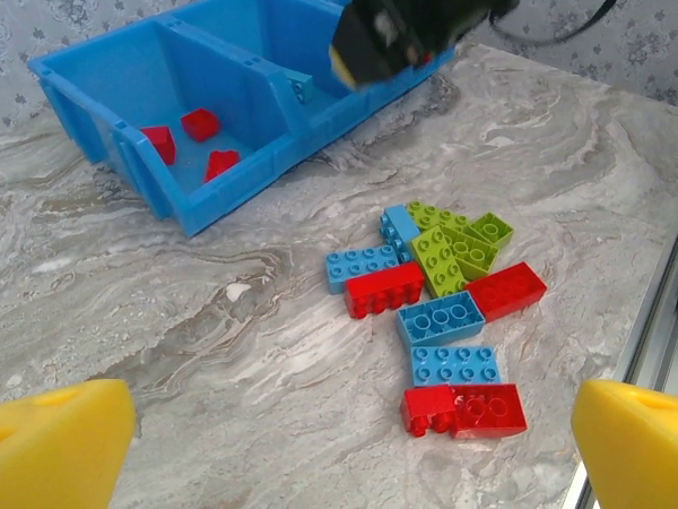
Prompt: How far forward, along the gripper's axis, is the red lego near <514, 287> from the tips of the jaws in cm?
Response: 25.1

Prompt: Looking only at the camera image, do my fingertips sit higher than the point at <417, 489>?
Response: yes

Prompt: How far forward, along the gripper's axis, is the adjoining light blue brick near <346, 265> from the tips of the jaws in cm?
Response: 27.4

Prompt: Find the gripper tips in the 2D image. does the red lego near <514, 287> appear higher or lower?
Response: higher

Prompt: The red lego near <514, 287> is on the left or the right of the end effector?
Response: right

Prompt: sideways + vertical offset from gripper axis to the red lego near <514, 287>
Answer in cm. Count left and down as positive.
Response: (-13.8, 12.6)

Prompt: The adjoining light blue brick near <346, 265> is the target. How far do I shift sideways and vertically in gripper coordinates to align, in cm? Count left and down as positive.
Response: (0.4, 11.8)

